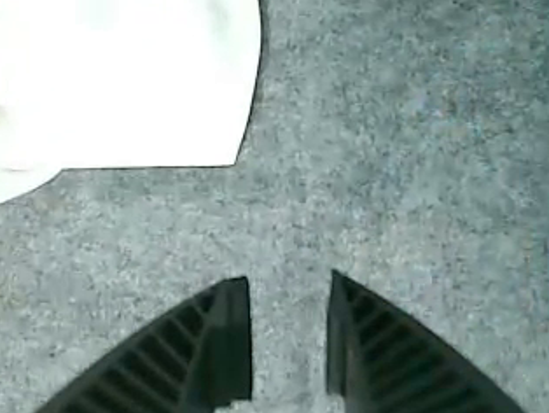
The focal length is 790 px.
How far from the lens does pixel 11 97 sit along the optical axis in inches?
8.43

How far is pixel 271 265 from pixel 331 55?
0.06m

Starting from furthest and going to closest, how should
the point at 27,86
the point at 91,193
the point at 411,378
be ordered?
1. the point at 91,193
2. the point at 27,86
3. the point at 411,378

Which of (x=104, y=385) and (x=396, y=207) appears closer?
(x=104, y=385)

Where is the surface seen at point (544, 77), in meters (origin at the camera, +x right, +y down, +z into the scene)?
(0.075, -0.036, 0.216)

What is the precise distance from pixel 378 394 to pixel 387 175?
13.6cm

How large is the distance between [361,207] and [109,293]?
0.265ft

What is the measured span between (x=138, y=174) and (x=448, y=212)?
0.09 metres

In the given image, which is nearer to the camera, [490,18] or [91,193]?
[490,18]

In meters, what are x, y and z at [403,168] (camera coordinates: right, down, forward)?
(0.037, -0.011, 0.224)

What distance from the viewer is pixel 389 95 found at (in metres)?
0.22

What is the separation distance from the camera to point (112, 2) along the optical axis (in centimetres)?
20.7

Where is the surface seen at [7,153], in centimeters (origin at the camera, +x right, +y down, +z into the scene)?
(-7.3, -1.5, 21.9)

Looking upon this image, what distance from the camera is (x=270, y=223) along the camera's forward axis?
0.23 m

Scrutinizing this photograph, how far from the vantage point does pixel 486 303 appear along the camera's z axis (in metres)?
0.23

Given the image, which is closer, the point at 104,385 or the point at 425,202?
the point at 104,385

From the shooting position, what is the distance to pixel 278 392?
0.24 meters

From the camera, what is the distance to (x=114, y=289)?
242 mm

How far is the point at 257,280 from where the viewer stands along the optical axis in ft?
0.77

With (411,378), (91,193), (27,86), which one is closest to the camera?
(411,378)

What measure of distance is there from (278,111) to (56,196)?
0.07m

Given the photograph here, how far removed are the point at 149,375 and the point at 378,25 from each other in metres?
0.14

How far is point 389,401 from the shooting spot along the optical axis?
92 mm
